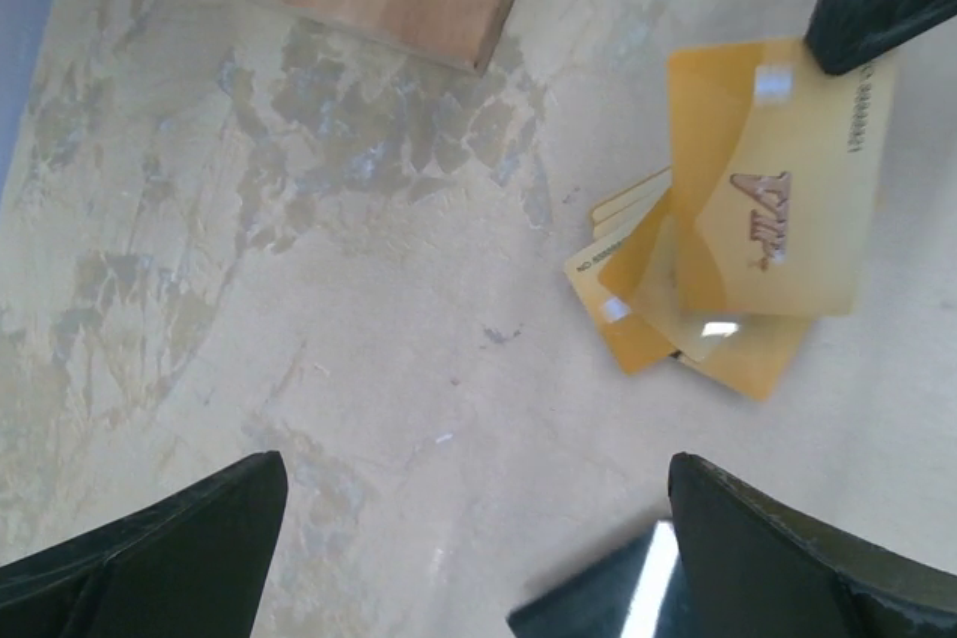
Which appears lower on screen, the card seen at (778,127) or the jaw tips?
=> the jaw tips
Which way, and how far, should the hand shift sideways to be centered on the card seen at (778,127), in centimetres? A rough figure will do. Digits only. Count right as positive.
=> 8
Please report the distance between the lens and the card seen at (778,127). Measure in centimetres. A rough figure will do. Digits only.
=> 17
